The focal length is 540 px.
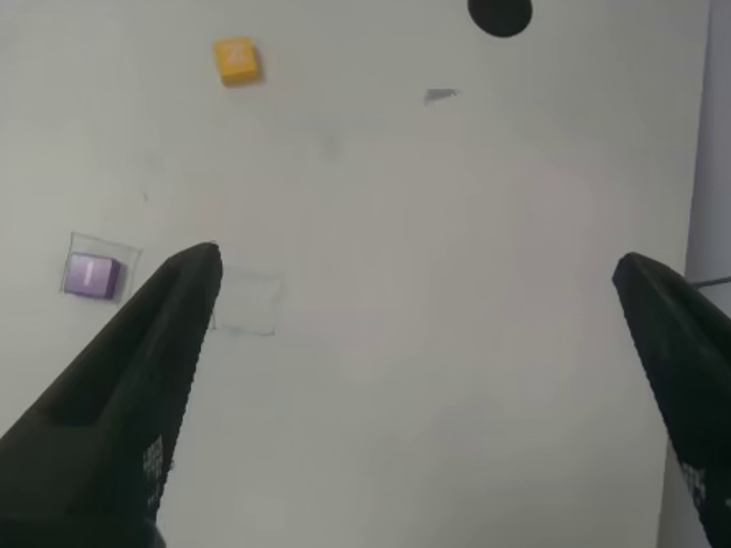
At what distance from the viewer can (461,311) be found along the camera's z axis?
1.411 feet

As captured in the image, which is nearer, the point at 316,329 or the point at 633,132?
the point at 316,329

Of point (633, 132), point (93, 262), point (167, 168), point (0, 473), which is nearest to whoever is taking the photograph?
point (0, 473)

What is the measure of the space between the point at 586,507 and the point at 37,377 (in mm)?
432

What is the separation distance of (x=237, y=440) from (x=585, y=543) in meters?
0.285

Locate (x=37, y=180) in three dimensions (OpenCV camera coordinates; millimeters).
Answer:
(-247, -71, 408)

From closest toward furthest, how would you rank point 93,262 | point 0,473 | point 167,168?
point 0,473 < point 93,262 < point 167,168

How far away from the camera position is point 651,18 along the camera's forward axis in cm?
48.7

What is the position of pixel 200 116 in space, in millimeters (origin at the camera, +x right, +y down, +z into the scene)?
(-131, -125, 428)

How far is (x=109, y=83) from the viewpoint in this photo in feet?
1.390

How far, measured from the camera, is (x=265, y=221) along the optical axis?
42.3 cm

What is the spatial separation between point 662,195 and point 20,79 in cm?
53.3

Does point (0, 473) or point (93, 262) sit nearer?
point (0, 473)

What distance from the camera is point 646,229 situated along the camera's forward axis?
0.457 m

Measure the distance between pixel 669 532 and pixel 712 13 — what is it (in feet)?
1.524

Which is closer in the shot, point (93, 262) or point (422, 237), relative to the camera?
point (93, 262)

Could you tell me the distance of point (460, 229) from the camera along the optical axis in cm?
44.0

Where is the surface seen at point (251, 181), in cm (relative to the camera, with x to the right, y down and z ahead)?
(-9.0, -7.3, 42.6)

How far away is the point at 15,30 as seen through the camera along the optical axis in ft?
1.381

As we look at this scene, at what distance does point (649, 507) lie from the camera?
0.421m

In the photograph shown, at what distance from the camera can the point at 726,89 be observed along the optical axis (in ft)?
1.510

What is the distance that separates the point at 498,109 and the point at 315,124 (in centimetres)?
15.7

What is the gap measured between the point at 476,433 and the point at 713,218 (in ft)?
0.921
